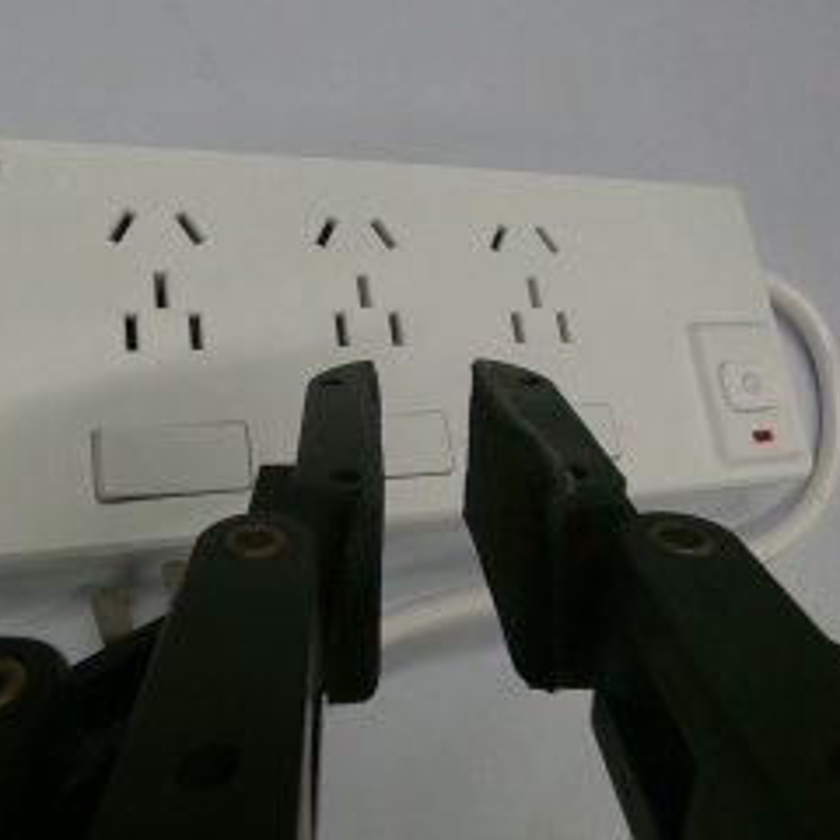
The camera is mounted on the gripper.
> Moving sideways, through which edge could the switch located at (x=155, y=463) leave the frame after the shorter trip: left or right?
left
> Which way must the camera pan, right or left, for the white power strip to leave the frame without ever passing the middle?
right
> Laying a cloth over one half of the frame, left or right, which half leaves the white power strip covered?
left
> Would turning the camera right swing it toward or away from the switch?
away from
